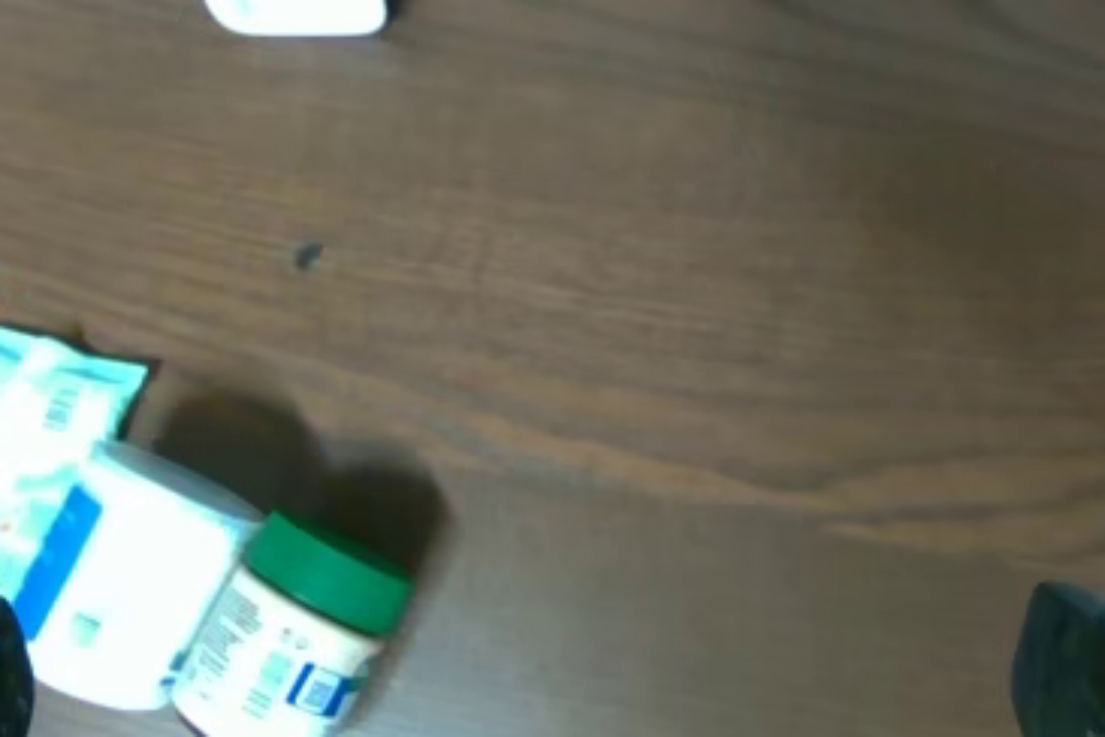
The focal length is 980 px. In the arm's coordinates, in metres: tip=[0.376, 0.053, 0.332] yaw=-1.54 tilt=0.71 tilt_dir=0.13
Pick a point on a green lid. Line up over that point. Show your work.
Green lid: at (321, 569)
Spot straight below the gripper: (576, 620)
Offset right in the image ≈ -0.096 m
Offset up in the image ≈ 0.019 m
Image right, in the arm's axes = (cos(yaw), sin(yaw)) = (cos(-1.54), sin(-1.54)) = (0.031, -1.000)
Image up, in the arm's axes = (-sin(yaw), cos(yaw)) = (1.000, 0.031)
Move = offset right × image right + offset up × image up = -0.096 × (0.031, -1.000) + 0.019 × (1.000, 0.031) = (0.016, 0.097) m
New position = tip + move = (0.376, 0.053) + (0.016, 0.097) = (0.392, 0.150) m
Length of the move = √(0.016² + 0.097²) = 0.098 m
Lined up already (within 0.02 m)? 0.098 ≥ 0.02, so no
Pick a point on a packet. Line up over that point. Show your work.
Packet: at (46, 394)
Spot straight below the gripper: (576, 620)
Offset right in the image ≈ -0.238 m
Offset up in the image ≈ 0.096 m
Image right, in the arm's axes = (cos(yaw), sin(yaw)) = (cos(-1.54), sin(-1.54)) = (0.031, -1.000)
Image up, in the arm's axes = (-sin(yaw), cos(yaw)) = (1.000, 0.031)
Move = offset right × image right + offset up × image up = -0.238 × (0.031, -1.000) + 0.096 × (1.000, 0.031) = (0.089, 0.241) m
New position = tip + move = (0.376, 0.053) + (0.089, 0.241) = (0.465, 0.294) m
Length of the move = √(0.089² + 0.241²) = 0.257 m
Lined up already (within 0.02 m)? 0.257 ≥ 0.02, so no
